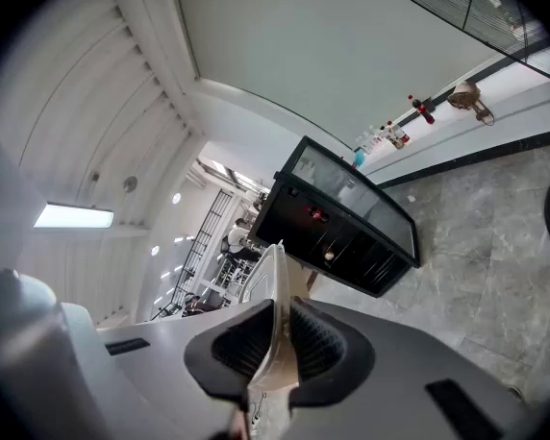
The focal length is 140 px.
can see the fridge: yes
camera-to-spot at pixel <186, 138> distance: 2.66 meters
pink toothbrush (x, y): can't see any pink toothbrush
